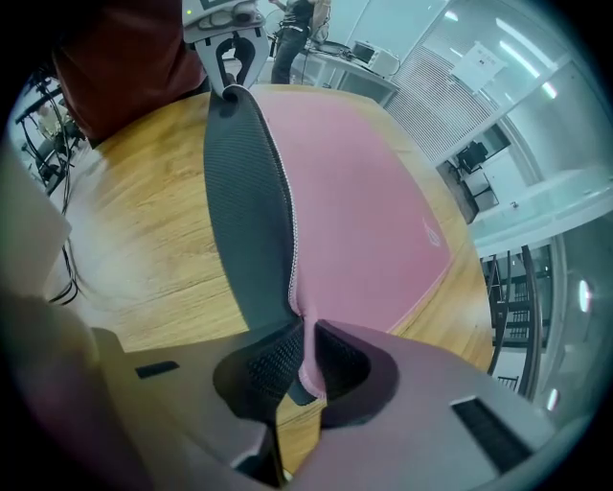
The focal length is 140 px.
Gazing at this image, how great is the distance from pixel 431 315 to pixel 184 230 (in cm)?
33.1

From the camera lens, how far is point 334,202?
16.1 cm

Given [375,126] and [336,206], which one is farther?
[375,126]

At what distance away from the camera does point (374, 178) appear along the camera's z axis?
19.5cm

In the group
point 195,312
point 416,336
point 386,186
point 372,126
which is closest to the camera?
point 195,312

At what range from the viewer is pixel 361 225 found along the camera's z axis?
0.538 feet

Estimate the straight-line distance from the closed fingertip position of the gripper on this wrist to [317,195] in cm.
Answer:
12.4

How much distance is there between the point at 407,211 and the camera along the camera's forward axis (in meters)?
0.200

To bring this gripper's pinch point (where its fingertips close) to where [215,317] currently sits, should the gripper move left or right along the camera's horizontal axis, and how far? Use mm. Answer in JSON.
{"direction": "left", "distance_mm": 75}

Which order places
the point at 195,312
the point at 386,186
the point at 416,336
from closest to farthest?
the point at 195,312 < the point at 416,336 < the point at 386,186

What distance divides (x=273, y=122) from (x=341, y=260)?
0.220 metres

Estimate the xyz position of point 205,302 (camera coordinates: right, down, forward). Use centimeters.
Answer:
(-9.1, 4.7, 10.5)

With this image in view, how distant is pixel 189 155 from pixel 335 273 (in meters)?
0.212

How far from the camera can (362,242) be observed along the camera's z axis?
0.158 meters

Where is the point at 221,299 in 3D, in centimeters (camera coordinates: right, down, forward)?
(-7.9, 4.6, 11.4)

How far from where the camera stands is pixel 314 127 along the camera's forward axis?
7.58 inches

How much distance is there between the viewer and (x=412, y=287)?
166mm

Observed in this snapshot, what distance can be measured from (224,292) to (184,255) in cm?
5.2

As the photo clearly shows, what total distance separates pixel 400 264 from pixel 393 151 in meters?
0.242

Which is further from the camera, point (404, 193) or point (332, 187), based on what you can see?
point (404, 193)

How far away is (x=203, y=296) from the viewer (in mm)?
106

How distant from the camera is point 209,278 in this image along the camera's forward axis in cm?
12.0

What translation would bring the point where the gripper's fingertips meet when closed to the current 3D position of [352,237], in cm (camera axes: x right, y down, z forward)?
(5.4, -6.5, 4.9)

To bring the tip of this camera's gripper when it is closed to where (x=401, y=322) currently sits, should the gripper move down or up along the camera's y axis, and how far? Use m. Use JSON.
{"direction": "down", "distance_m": 0.039}

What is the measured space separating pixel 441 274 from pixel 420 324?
0.316 feet

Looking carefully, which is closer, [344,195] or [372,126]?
[344,195]

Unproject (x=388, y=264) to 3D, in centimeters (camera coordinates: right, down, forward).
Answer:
(9.4, 1.9, 16.2)
